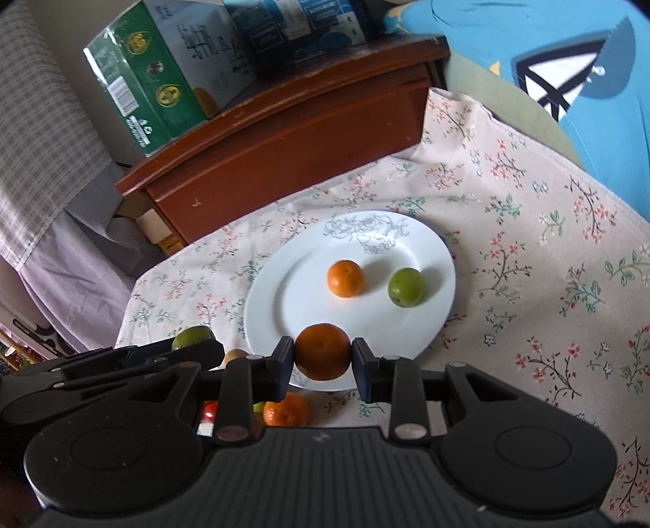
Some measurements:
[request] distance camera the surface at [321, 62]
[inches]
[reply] 13.9 inches
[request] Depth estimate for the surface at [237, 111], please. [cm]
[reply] 31.1 centimeters
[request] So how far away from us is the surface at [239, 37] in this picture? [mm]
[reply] 449 millimeters
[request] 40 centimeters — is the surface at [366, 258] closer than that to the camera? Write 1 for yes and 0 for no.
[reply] 1
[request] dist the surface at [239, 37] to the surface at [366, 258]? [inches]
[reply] 20.4 inches
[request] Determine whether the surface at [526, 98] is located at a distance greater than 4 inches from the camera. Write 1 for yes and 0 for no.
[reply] 1
